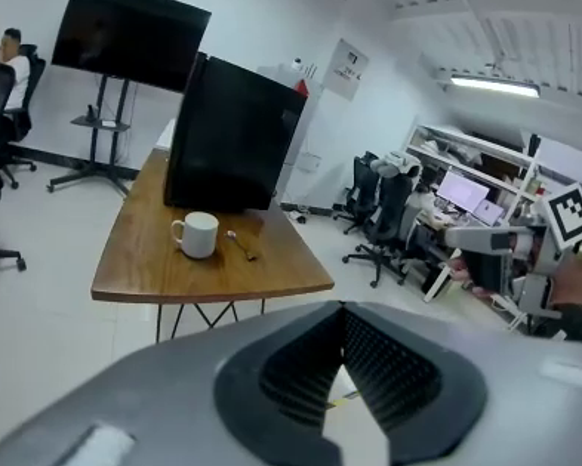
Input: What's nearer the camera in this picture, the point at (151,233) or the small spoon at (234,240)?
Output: The point at (151,233).
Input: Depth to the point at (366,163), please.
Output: 2.56 m.
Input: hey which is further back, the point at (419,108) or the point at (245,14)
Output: The point at (419,108).
